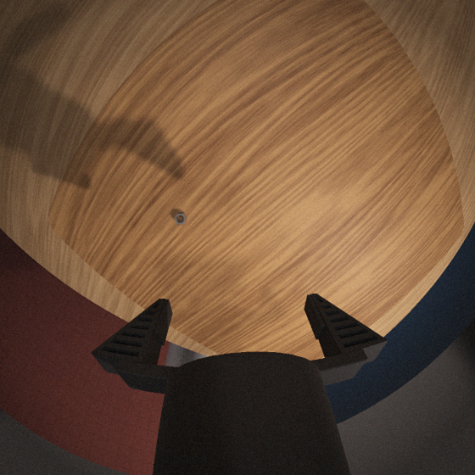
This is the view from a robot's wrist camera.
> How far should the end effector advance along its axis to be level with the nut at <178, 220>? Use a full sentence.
The nut at <178, 220> lies ahead of the gripper tips, along the gripper axis, by 8.6 centimeters.
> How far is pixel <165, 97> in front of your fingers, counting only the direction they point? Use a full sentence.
Pixel <165, 97> lies ahead of the gripper tips, along the gripper axis, by 8.9 centimeters.
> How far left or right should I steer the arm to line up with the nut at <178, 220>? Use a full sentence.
The left-right offset of the nut at <178, 220> with respect to the end effector is 4.9 centimeters to the left.
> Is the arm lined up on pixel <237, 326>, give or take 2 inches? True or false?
False.
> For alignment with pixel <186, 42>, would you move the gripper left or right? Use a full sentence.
To line up with pixel <186, 42>, the gripper must shift left.
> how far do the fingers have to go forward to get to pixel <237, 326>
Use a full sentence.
The remaining forward travel before the fingers are even with pixel <237, 326> is 9.0 centimeters.
